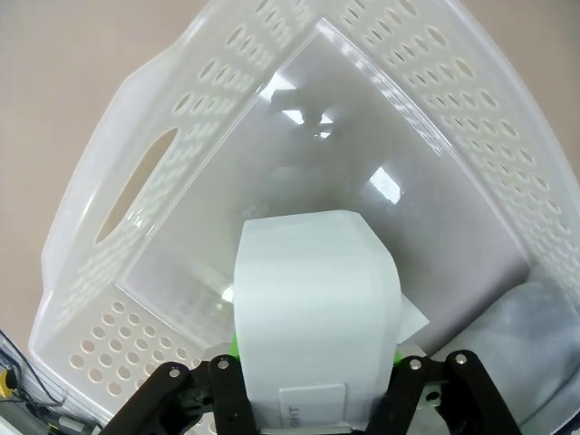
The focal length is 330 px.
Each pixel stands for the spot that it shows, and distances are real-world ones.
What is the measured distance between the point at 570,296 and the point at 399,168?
118 millimetres

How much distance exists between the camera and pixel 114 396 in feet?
0.440

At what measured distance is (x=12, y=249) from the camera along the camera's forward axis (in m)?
0.189

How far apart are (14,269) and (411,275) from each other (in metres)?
0.295

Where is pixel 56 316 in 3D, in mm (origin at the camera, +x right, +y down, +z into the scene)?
(-112, 44, 123)

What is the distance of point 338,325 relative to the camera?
0.094 m

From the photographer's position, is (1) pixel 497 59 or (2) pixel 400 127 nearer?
(1) pixel 497 59

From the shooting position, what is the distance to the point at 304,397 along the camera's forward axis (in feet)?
0.325

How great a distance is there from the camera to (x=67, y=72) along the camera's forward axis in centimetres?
14.3

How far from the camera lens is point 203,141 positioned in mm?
148

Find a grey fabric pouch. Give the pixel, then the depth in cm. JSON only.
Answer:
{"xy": [536, 349], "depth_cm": 12.6}

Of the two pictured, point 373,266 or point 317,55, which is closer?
point 373,266

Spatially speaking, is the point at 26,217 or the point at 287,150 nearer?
the point at 287,150

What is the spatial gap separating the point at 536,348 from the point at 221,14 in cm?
19.6

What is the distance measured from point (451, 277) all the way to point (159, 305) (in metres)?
0.182

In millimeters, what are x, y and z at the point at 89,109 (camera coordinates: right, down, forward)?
(-113, -64, 151)

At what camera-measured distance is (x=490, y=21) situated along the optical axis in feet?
0.403

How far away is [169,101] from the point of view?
8.7 cm
